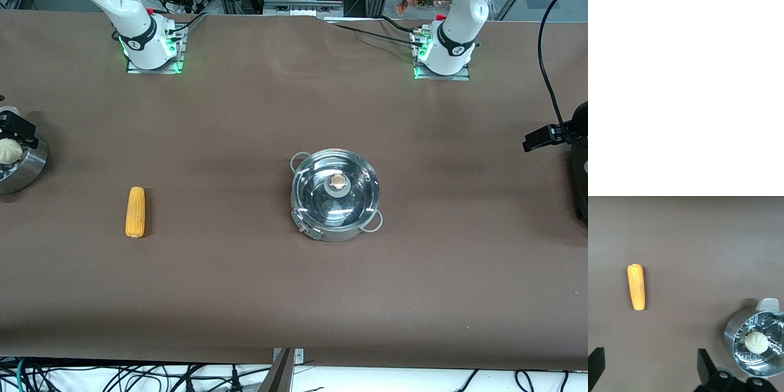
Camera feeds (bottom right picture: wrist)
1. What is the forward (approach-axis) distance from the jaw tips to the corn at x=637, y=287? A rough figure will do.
36 centimetres along the approach axis.
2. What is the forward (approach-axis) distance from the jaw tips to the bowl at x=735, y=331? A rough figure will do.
34 centimetres along the approach axis.
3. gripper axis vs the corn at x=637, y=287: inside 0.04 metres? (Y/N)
N
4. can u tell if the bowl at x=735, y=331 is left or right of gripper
I'd say right.
